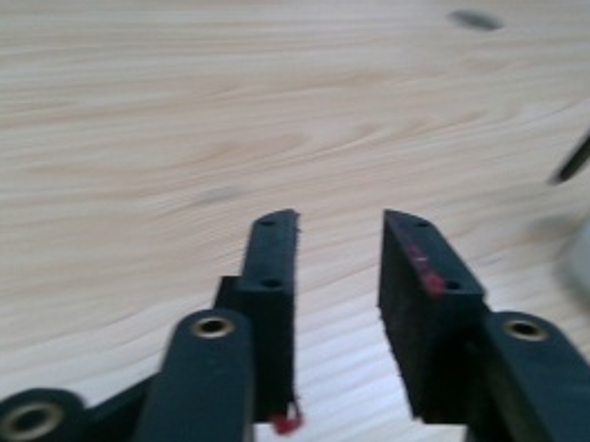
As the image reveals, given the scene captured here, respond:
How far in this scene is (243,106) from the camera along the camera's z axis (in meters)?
0.295

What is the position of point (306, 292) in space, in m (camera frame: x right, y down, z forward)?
(0.004, 0.029, 0.196)

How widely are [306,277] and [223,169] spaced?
0.078 metres

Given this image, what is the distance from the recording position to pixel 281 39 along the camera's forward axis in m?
0.374

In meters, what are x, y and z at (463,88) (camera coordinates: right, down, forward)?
(0.123, -0.097, 0.356)

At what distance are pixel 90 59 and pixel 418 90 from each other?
0.220m

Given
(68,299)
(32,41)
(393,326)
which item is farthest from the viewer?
(32,41)

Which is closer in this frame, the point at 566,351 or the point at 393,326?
the point at 566,351

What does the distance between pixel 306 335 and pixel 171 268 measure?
60mm

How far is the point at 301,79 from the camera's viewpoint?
33.1 cm

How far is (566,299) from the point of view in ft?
0.699

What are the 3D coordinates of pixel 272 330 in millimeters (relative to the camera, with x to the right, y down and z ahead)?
(-4, 17, 76)

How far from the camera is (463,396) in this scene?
0.252ft

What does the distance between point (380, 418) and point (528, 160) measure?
0.201m

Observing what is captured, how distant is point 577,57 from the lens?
0.439 metres

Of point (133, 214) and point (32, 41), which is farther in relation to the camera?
point (32, 41)

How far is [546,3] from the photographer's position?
54.7cm

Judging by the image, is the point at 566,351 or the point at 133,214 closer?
the point at 566,351

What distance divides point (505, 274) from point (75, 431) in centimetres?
20.3

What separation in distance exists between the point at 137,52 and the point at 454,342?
0.313 m

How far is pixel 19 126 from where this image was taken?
25.0 cm

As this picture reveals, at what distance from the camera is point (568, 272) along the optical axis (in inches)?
8.68

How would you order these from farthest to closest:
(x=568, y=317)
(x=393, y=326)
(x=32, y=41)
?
(x=32, y=41)
(x=568, y=317)
(x=393, y=326)
